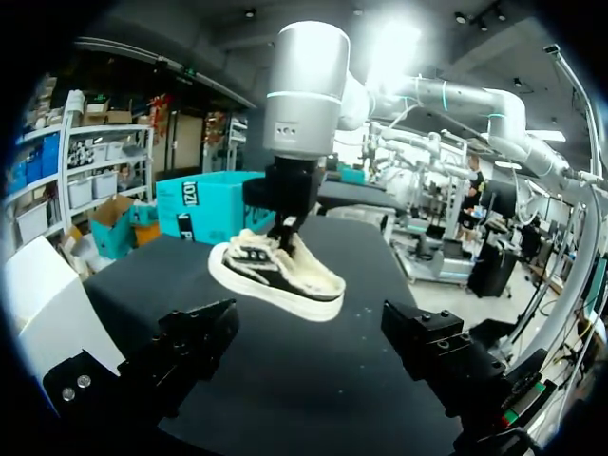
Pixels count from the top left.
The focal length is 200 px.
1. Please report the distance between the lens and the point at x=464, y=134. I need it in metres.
4.44
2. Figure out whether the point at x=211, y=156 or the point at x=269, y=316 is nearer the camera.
point at x=269, y=316
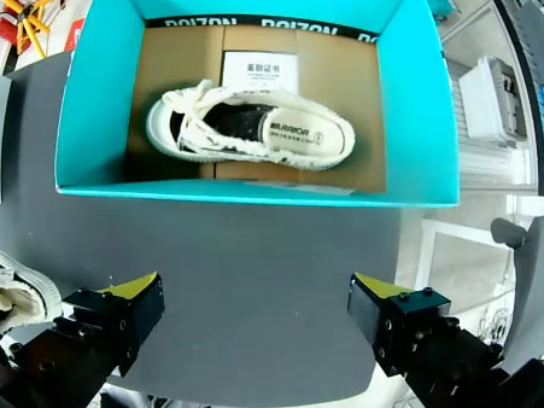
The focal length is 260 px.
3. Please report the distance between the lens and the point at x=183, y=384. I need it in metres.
0.36
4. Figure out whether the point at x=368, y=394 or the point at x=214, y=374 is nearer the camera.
point at x=214, y=374
